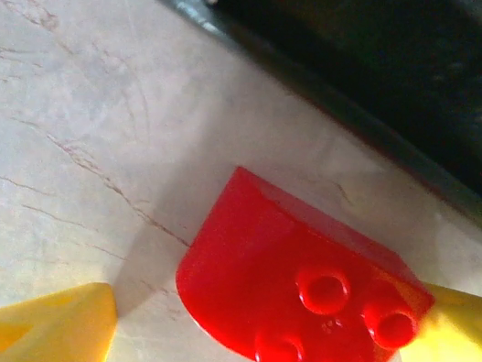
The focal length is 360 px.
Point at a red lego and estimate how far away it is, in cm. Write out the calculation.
Position in the image: (296, 291)
Opposite edges: (197, 236), (396, 349)
Apparent span = sqrt((396 - 197)^2 + (349 - 236)^2) = 229 px
Actual span: about 4.8 cm
Distance = focal length * actual span / apparent span = 360 * 4.8 / 229 = 7.5 cm
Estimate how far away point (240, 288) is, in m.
0.07
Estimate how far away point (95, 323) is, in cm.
8.3
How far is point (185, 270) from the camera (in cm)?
8.2
